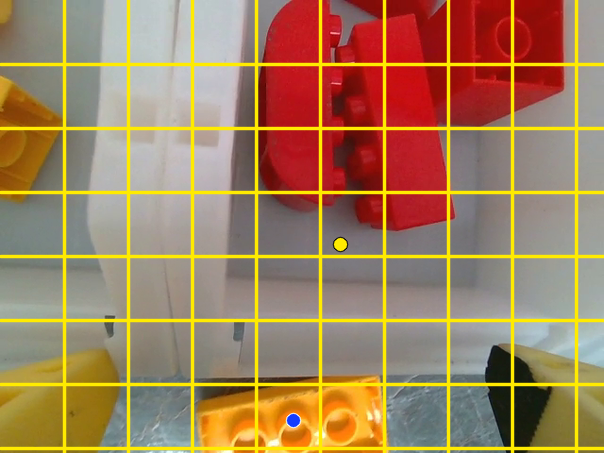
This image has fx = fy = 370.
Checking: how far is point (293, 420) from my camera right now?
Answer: about 12.2 centimetres
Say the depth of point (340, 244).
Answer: about 14.0 centimetres
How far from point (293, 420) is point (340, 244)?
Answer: about 6.3 centimetres
